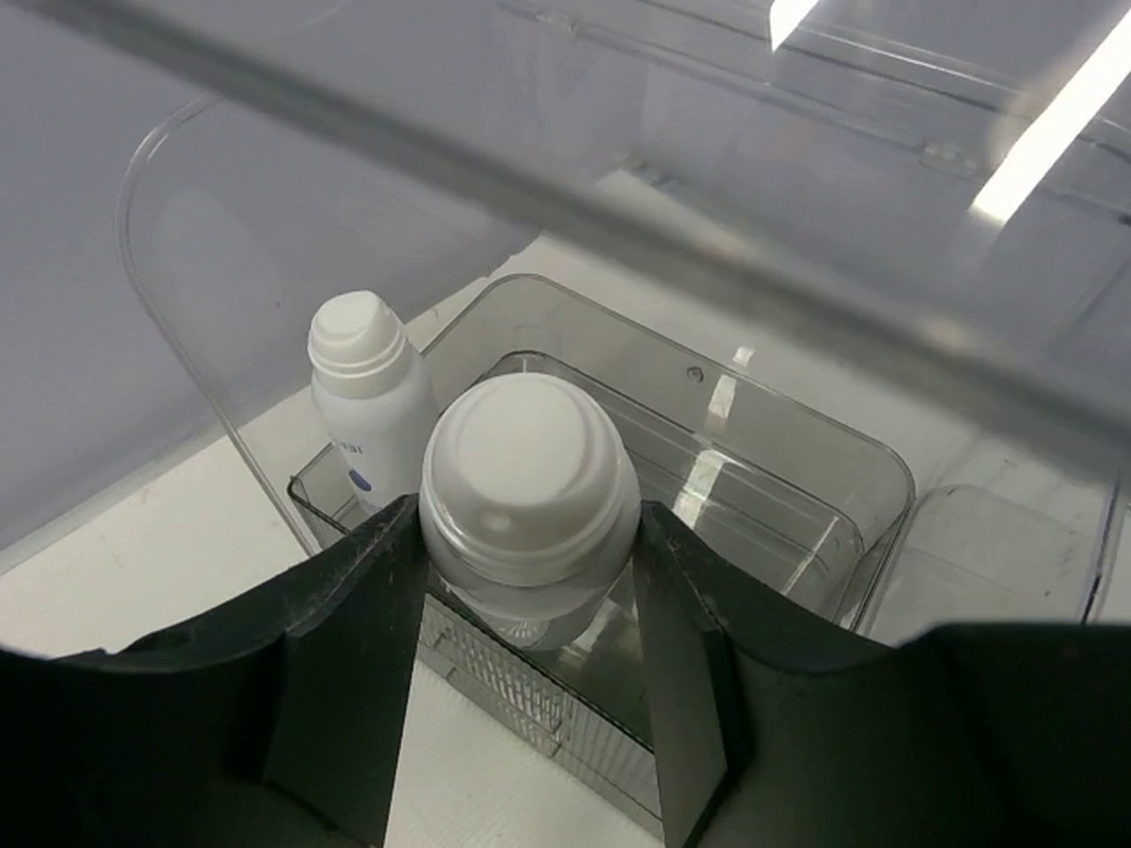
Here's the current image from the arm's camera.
Prompt: Using clock directions with 12 straight ahead, is the white bottle at pixel (371, 387) nearer 9 o'clock or 3 o'clock for someone in front of the camera facing it?
a) 3 o'clock
b) 9 o'clock
Response: a

Prompt: If you covered the half of the photo that doesn't show the white bottle at pixel (371, 387), which half would stay visible, left or right?
a) left
b) right
Response: a

